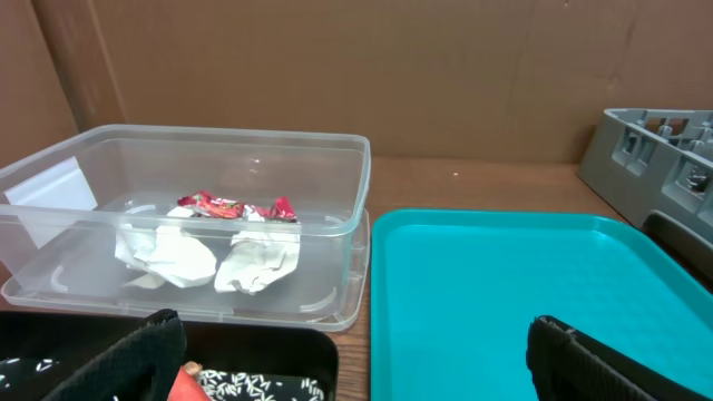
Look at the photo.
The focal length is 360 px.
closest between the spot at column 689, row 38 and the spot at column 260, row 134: The spot at column 260, row 134
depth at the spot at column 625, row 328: 30.4 cm
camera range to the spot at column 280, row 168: 42.5 cm
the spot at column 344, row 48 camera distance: 54.1 cm
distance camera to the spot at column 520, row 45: 52.0 cm
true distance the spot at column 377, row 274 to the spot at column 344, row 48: 36.1 cm
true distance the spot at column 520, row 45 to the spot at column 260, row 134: 39.4 cm
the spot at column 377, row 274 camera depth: 34.0 cm
